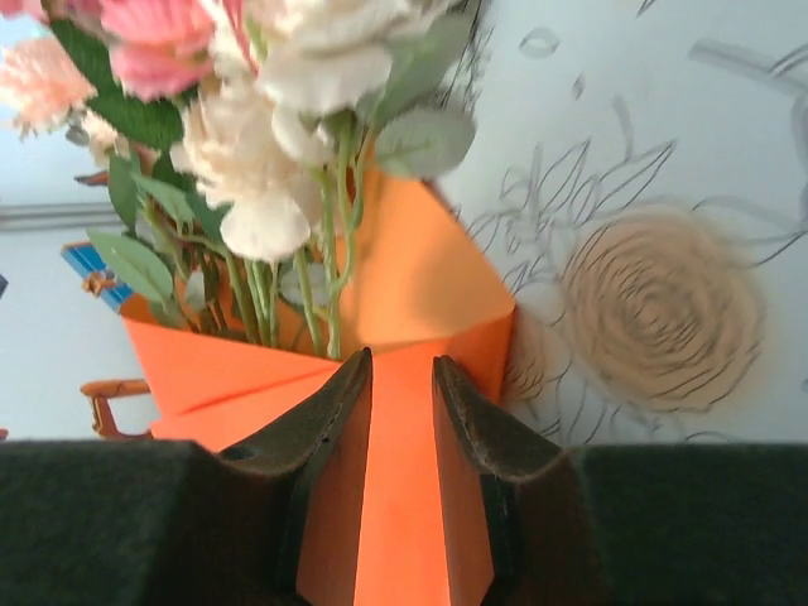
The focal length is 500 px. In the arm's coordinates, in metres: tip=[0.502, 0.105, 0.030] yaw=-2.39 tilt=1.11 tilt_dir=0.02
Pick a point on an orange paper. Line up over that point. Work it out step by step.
Orange paper: pixel (424, 297)
Where the gripper would land: (422, 359)
Gap right in the image ≈ -0.001 m
Gap up in the image ≈ 0.020 m
Image right, in the arm's axes = (cos(yaw), sin(yaw)) = (cos(-2.39), sin(-2.39)) = (-0.731, -0.683)
Image up, in the arm's axes = (-sin(yaw), cos(yaw)) = (0.683, -0.731)
Move = gap right × image right + gap up × image up = -0.001 × (-0.731, -0.683) + 0.020 × (0.683, -0.731) = (0.014, -0.014) m
Goal = tip + move = (0.502, 0.105) + (0.014, -0.014) = (0.516, 0.091) m
Length of the move = √(0.014² + (-0.014)²) = 0.01980 m
Lined up to begin with (within 0.02 m)? 0.01980 < 0.02, so yes
